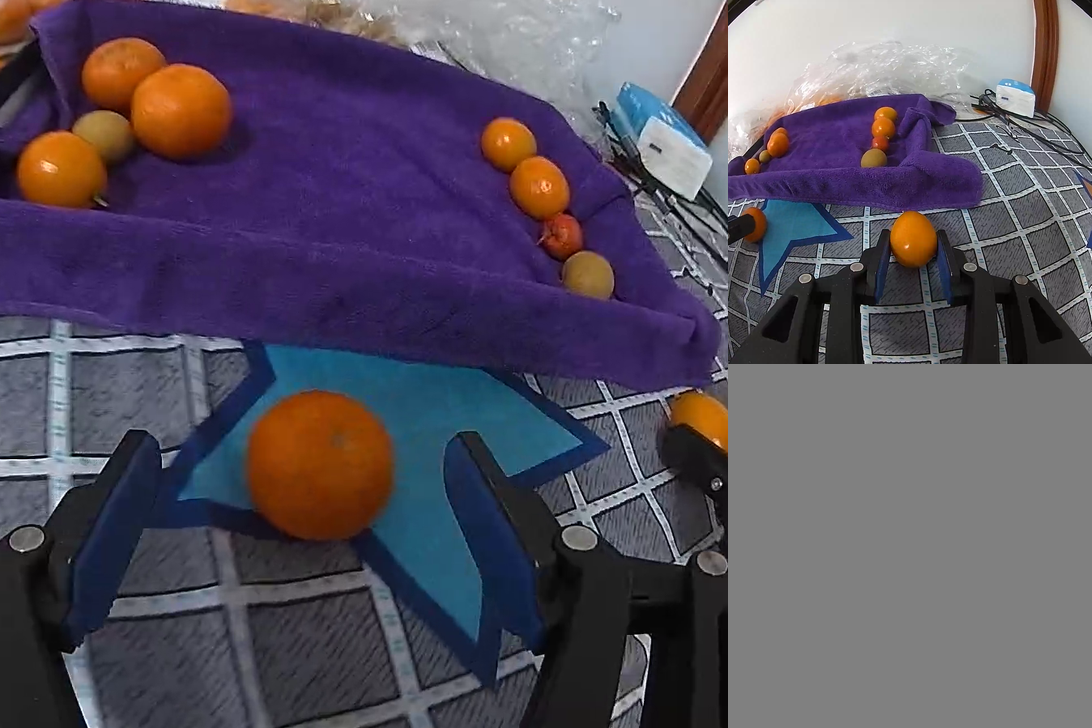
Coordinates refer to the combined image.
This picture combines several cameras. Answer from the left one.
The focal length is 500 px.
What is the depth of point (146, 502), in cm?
9.7
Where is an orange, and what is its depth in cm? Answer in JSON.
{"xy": [321, 465], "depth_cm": 11.2}
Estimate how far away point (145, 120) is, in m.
0.182
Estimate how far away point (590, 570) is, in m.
0.062
